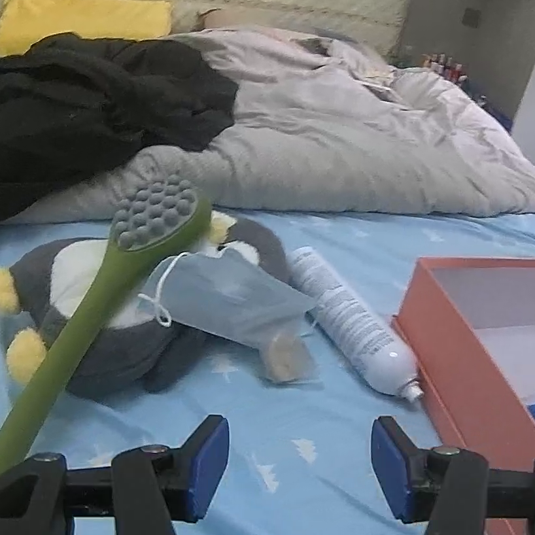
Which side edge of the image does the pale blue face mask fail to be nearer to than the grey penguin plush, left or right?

Left

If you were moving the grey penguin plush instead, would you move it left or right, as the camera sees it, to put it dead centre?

Right

